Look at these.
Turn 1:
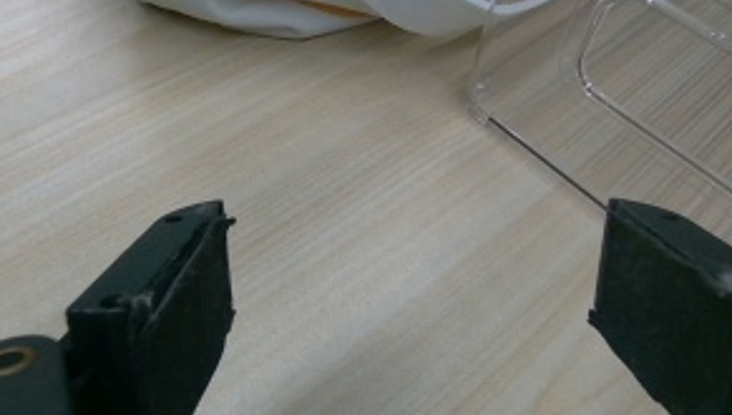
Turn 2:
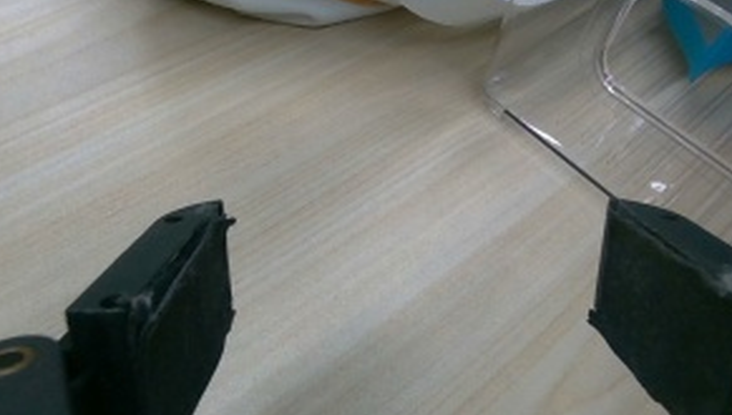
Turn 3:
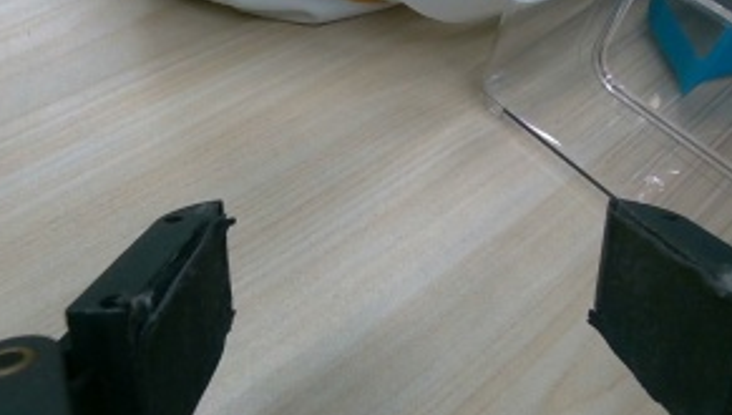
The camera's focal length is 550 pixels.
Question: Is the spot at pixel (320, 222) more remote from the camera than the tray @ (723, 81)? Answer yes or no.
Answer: no

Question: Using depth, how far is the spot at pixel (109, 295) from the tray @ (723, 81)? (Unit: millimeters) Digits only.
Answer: 227

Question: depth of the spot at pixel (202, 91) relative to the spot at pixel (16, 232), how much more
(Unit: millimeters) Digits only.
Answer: 33

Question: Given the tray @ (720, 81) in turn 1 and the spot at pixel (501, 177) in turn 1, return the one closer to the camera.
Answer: spot at pixel (501, 177) in turn 1

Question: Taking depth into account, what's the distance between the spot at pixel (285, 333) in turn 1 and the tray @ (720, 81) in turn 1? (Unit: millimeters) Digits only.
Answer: 189

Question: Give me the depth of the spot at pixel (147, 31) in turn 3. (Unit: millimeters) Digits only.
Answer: 199

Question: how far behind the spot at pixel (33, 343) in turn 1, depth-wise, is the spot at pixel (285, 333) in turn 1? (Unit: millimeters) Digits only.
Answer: 79

